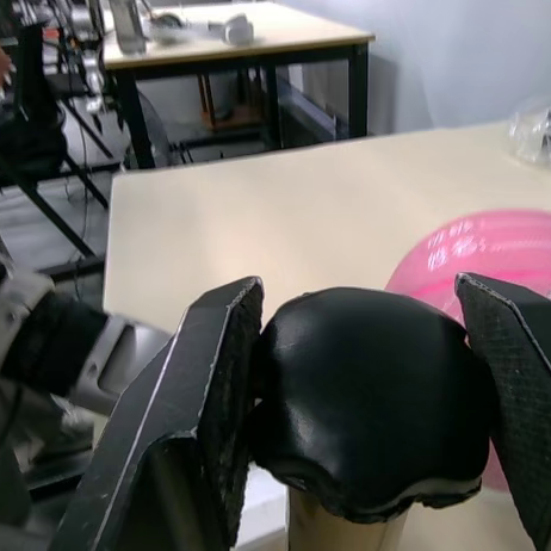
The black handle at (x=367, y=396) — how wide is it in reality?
3.9 cm
